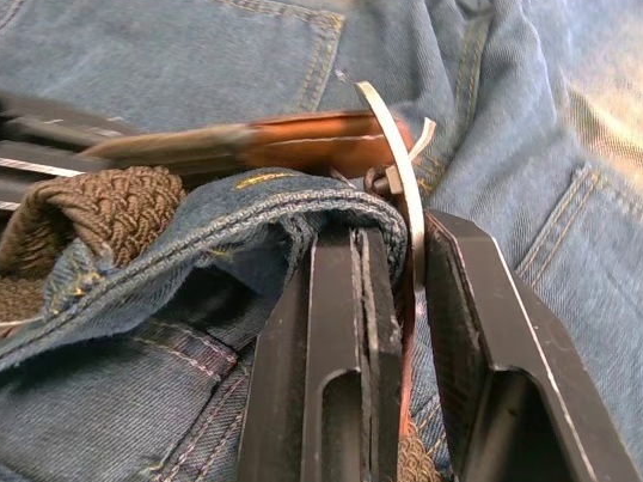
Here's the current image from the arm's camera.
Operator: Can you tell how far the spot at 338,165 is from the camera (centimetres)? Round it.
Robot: 10 cm
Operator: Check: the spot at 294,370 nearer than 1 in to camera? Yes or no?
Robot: no
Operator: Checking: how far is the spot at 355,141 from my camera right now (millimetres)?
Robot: 100 mm
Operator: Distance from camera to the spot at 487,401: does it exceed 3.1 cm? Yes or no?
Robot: yes
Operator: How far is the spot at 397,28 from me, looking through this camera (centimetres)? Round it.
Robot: 24 cm
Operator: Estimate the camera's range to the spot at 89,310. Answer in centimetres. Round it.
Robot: 9 cm
